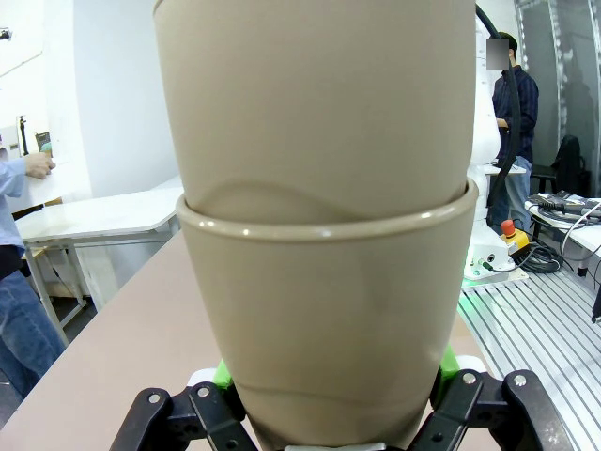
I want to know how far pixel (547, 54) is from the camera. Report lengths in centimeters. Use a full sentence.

Pixel (547, 54) lies at roughly 234.8 cm from the camera.

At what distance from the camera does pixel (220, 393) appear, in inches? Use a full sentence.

The distance from the camera to pixel (220, 393) is 3.7 in.

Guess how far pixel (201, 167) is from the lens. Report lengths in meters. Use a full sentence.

Seen from the camera, pixel (201, 167) lies at a depth of 0.063 m.

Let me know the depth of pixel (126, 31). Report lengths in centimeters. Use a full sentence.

Pixel (126, 31) is at a depth of 191.1 cm.

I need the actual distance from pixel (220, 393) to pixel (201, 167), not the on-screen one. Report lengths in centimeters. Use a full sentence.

As the crow flies, pixel (220, 393) to pixel (201, 167) is 7.0 cm.

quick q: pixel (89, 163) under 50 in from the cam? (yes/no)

No

